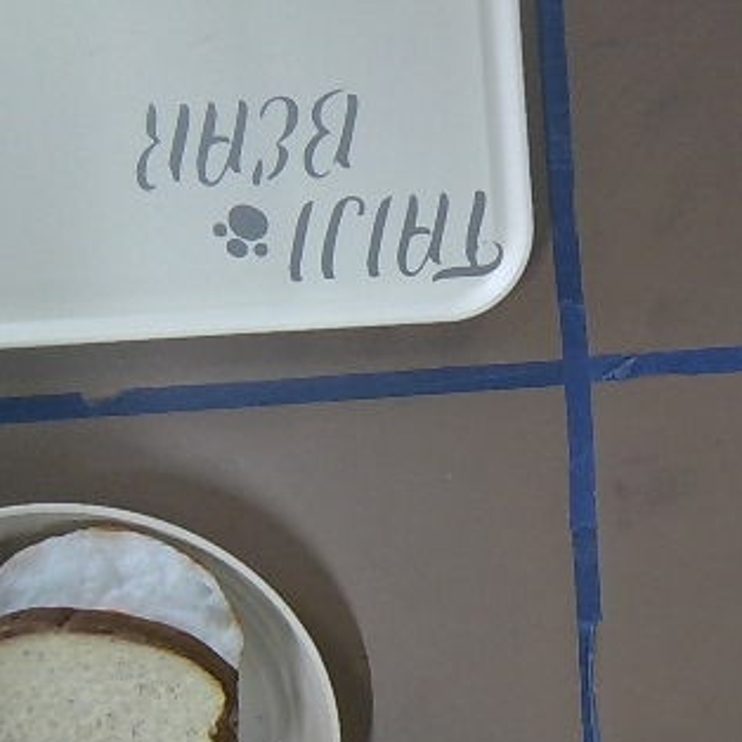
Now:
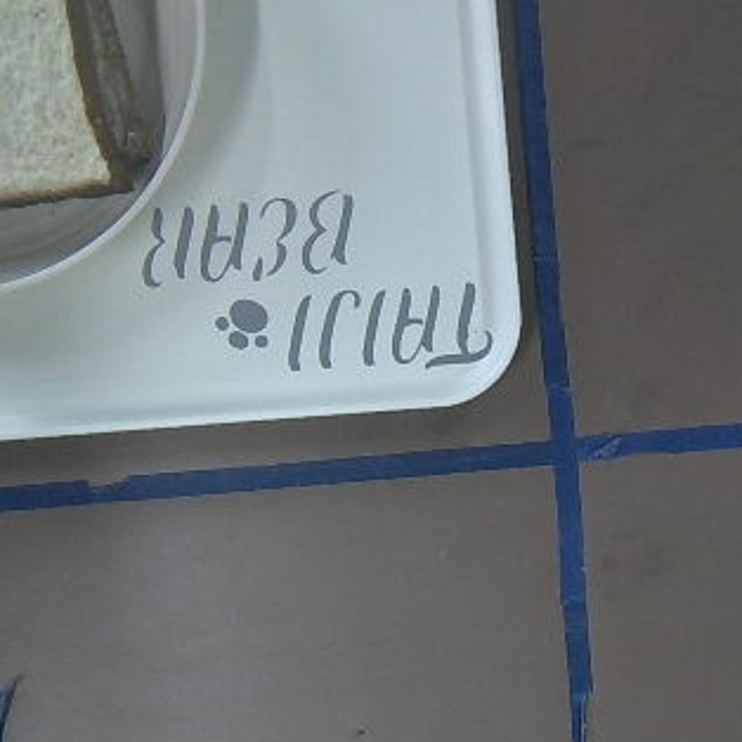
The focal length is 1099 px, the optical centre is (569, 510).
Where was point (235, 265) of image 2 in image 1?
[233, 168]
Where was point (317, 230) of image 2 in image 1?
[320, 132]
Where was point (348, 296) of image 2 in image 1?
[352, 203]
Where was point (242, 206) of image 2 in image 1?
[241, 105]
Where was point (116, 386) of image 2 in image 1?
[110, 295]
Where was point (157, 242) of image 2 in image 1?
[151, 141]
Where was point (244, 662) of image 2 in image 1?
[244, 584]
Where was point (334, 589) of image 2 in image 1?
[336, 511]
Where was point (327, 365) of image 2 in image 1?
[329, 275]
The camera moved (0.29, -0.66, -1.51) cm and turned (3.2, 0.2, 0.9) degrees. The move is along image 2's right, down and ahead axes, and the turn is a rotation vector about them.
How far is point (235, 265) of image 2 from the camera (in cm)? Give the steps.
In image 1: (233, 168)
Lens distortion: small
Without the rotation = (233, 168) rotated by (-3.2, -0.2, -0.9) degrees = (229, 239)
Disparity in y = 239 - 265 = -26 px
Pixels from centre = 239 - 510 = -271 px
Depth = (focal length * move down - pixels from centre * move ahead) / disparity = (1099 * (-0.66) - (-271) * (-1.51)) / (-26) = (-725.34 - 409.21) / (-26) = -1134.55 / (-26) = 43.6 cm
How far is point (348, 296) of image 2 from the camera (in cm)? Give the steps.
In image 1: (352, 203)
Lens distortion: small
Without the rotation = (352, 203) rotated by (-3.2, -0.2, -0.9) degrees = (347, 271)
Disparity in y = 271 - 296 = -25 px
Pixels from centre = 271 - 510 = -239 px
Depth = (focal length * move down - pixels from centre * move ahead) / disparity = (1099 * (-0.66) - (-239) * (-1.51)) / (-25) = (-725.34 - 360.89) / (-25) = -1086.23 / (-25) = 43.4 cm
